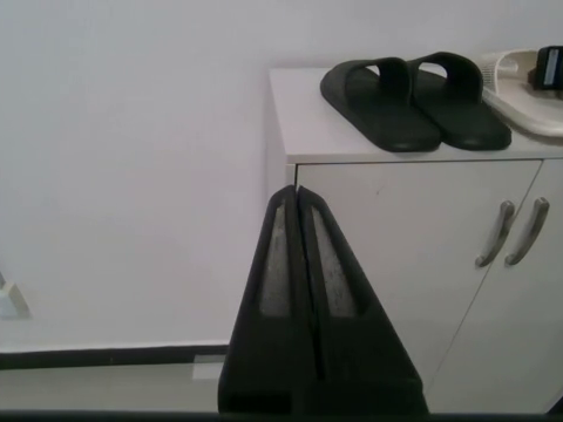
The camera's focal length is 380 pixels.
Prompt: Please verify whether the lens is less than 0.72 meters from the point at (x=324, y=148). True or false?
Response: True.

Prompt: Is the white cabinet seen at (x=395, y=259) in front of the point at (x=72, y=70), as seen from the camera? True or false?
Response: True.

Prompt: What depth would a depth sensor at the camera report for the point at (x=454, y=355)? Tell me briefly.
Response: 0.568 meters from the camera.

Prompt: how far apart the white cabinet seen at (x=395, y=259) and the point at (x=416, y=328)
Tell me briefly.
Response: 0.149 meters or so.

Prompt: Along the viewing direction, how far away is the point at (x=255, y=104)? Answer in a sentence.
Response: I'd say 0.575 meters.

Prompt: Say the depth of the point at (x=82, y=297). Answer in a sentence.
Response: The depth is 0.759 meters.

